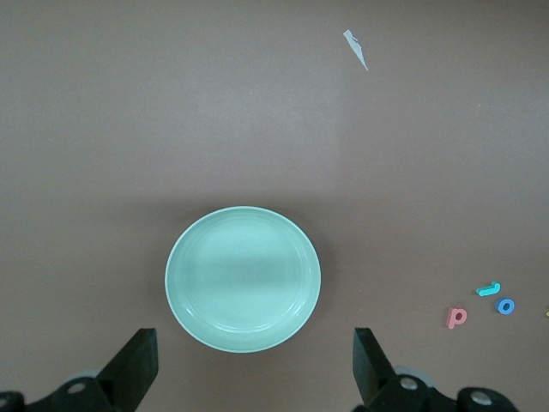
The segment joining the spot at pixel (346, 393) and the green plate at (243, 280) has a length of 24.0 cm.
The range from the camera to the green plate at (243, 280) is 44.6 cm.
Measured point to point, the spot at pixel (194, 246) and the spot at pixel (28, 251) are 21.1 cm apart.
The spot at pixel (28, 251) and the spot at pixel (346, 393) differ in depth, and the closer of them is the spot at pixel (28, 251).
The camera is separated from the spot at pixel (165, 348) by 45.8 cm.
